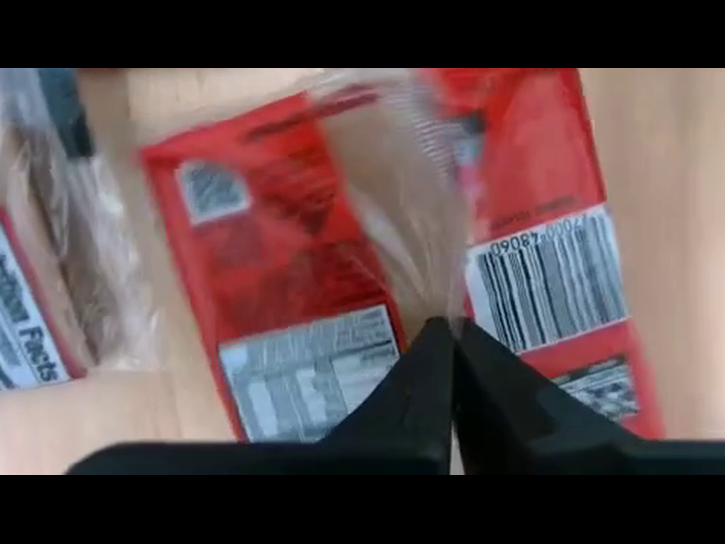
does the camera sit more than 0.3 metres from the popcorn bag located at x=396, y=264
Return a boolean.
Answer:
False
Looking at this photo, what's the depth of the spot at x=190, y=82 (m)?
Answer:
About 0.114 metres
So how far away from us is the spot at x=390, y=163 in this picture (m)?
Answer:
About 0.113 metres
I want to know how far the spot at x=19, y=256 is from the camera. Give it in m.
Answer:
About 0.107 metres
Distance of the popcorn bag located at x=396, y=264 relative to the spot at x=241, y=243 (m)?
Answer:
About 0.036 metres
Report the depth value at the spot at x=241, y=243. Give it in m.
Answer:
About 0.115 metres
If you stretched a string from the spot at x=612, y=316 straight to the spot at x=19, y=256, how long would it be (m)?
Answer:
About 0.136 metres
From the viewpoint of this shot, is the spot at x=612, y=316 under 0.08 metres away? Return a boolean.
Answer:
False
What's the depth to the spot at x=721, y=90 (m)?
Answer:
About 0.121 metres
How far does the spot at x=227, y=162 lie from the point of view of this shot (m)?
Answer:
About 0.113 metres
